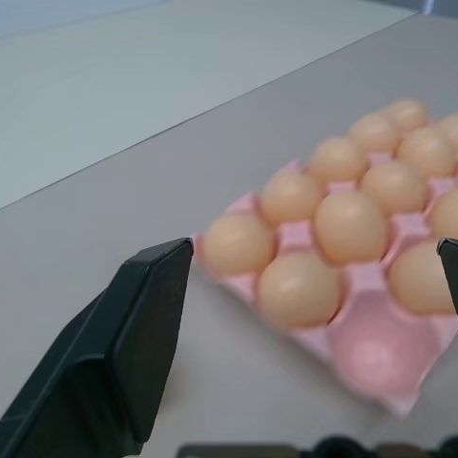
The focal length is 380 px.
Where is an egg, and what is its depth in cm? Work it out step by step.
Location: (298, 288)
Endpoints: (257, 290), (340, 290)
Size in the image = 340 - 257 = 83 px
True size ≈ 3.9 cm
Distance from the camera = focal length × true size / size in the image = 380 × 3.9 / 83 = 17.9 cm
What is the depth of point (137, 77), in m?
0.41
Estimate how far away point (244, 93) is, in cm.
39.0
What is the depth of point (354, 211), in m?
0.19
